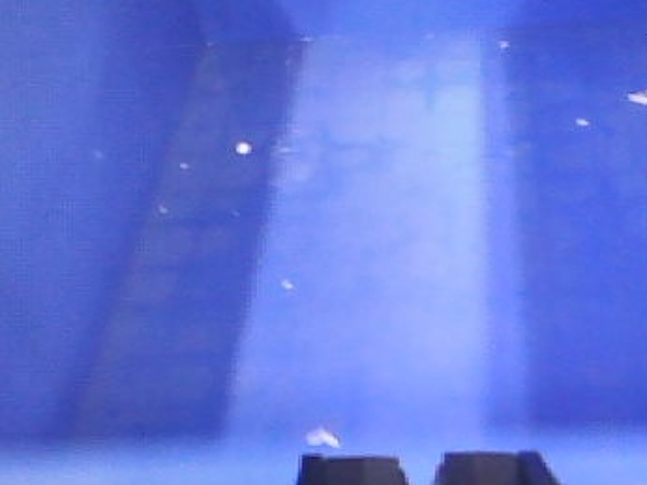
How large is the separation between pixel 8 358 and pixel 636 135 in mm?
347

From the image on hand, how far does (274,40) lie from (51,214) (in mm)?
267

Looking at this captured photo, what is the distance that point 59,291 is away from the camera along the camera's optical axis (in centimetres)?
41.9

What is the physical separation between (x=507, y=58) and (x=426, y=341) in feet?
0.79

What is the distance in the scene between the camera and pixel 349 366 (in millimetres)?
426

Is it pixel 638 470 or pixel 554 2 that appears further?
pixel 554 2

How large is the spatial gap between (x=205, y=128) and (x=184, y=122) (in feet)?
0.05

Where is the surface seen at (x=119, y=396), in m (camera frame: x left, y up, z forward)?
(0.092, -0.070, 0.432)

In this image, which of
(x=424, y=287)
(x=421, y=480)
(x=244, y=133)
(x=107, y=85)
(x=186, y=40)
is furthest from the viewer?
(x=186, y=40)

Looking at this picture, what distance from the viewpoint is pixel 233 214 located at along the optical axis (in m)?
0.52

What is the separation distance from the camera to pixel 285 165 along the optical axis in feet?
1.77

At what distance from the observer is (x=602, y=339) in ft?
1.36

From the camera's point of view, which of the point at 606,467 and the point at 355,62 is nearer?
the point at 606,467

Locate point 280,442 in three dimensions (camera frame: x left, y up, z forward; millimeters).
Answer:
(18, -86, 401)

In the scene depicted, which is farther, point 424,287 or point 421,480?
point 424,287

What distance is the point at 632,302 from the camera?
0.43 meters

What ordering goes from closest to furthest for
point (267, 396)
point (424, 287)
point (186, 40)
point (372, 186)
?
1. point (267, 396)
2. point (424, 287)
3. point (372, 186)
4. point (186, 40)

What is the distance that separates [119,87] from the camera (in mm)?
499

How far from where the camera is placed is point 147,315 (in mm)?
467

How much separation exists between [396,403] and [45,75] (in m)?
0.21

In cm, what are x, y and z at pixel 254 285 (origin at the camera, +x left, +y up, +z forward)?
(3.4, -2.2, 47.3)

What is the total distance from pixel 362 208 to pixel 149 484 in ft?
1.05

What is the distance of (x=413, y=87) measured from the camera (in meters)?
0.58
